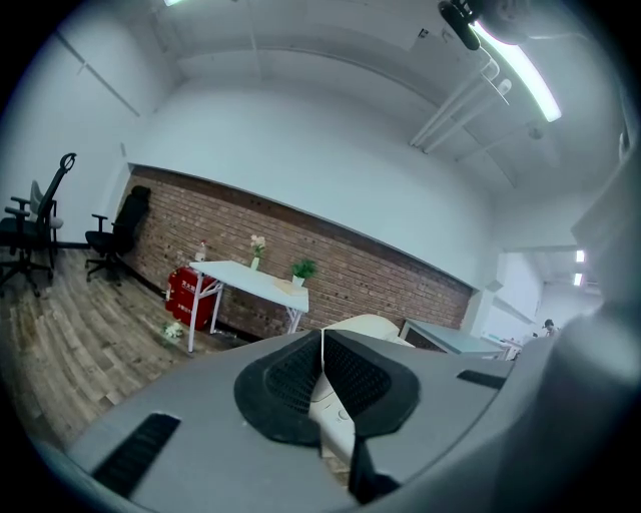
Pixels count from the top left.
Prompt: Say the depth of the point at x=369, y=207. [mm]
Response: about 1400 mm

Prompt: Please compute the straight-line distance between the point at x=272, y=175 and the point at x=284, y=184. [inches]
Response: about 6.1 in

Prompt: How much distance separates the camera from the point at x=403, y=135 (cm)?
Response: about 146.9 cm

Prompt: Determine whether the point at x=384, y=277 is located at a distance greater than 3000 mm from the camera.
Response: no

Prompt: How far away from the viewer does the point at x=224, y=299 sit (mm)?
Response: about 1345 mm

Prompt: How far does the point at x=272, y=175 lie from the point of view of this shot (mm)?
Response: about 1297 mm

